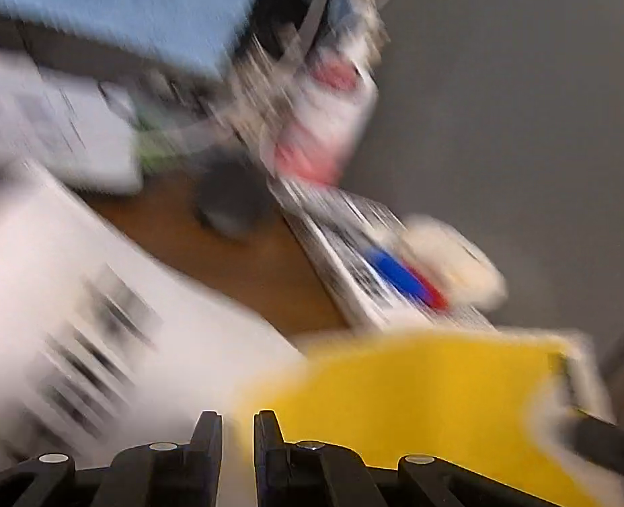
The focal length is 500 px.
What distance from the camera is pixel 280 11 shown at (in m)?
0.52

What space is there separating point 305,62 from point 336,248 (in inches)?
9.20

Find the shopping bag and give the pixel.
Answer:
(29, 302)

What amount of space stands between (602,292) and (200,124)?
377mm

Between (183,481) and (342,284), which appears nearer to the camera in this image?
(183,481)

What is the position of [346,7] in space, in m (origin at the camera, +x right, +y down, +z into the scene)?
(0.040, -0.242, 0.451)

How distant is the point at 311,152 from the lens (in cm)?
47.6

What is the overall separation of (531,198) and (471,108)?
10.9cm

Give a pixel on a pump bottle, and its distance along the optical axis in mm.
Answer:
(331, 120), 461 mm

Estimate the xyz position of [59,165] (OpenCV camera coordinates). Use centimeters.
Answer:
(-15.8, -5.9, 28.8)

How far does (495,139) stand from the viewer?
41.0cm

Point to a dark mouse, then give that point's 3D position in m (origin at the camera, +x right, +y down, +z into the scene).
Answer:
(230,194), at (-0.060, -0.045, 0.373)

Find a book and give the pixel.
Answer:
[352,241]

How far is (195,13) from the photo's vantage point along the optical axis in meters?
0.45

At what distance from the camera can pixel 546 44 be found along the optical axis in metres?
0.37

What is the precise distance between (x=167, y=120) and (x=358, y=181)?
0.22 meters

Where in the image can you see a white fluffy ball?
(452,261)

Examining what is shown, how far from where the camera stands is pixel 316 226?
0.38 meters

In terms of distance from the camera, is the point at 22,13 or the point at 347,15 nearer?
the point at 22,13

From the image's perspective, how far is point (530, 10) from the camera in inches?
14.91

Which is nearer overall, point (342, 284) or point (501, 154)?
point (342, 284)

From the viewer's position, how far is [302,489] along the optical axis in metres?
0.09
